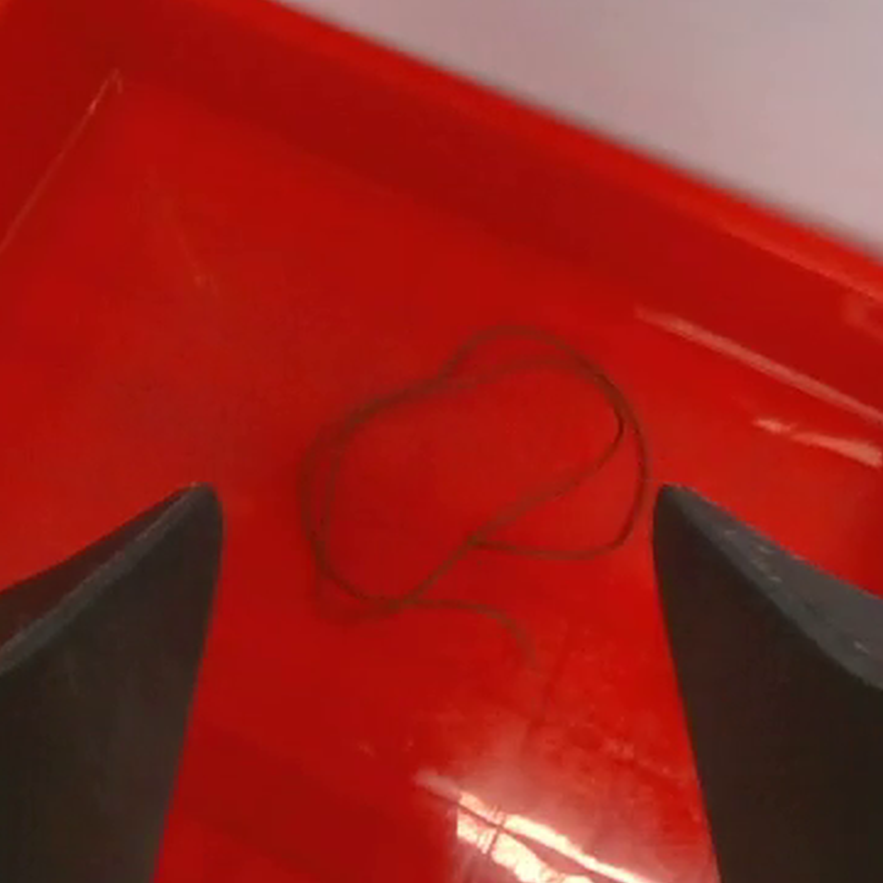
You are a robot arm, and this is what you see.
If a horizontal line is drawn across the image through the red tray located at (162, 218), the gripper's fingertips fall below it.
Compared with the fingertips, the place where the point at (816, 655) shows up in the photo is lower.
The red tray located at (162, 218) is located 12.2 inches from the end effector's fingertips.
